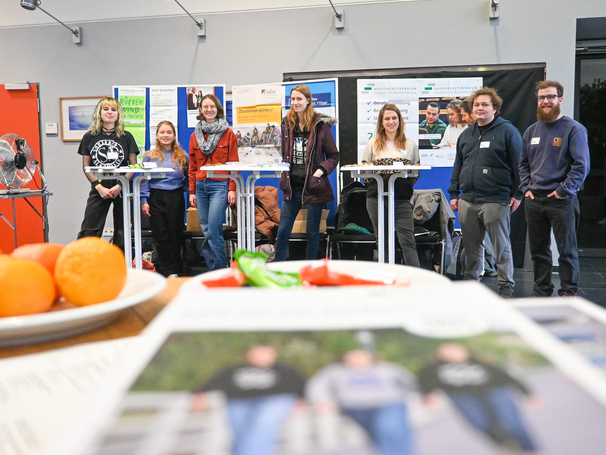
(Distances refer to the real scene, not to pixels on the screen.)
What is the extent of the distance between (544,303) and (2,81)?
7.16 metres

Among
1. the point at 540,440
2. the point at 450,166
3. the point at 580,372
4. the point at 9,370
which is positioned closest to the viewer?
the point at 540,440

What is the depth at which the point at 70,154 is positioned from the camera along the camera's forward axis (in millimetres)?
6090

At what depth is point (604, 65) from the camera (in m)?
5.54

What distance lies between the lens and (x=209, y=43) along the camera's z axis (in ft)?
18.5

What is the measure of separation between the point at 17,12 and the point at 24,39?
1.17ft

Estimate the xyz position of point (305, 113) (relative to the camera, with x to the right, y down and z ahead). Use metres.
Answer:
(0.02, -0.97, 4.26)

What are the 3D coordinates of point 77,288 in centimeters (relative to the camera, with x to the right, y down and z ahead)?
(-26, 7, 60)

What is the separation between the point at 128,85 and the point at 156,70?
37cm

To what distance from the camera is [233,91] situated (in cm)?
557

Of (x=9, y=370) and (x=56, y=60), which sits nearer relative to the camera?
(x=9, y=370)

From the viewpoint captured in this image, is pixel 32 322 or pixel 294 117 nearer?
pixel 32 322

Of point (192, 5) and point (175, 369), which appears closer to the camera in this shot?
point (175, 369)

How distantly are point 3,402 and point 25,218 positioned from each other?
6.65 metres

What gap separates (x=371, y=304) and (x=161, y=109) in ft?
18.9

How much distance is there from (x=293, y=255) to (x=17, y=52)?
423 cm

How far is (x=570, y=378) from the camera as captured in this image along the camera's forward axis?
0.80ft

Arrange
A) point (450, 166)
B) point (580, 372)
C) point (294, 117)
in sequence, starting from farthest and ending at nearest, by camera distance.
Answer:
point (450, 166), point (294, 117), point (580, 372)

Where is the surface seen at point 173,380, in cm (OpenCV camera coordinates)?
(-7, 8, 26)

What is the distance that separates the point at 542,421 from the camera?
211 mm

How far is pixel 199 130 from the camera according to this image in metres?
4.45

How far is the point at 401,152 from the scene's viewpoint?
4078 mm

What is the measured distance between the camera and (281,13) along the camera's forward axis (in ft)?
17.8
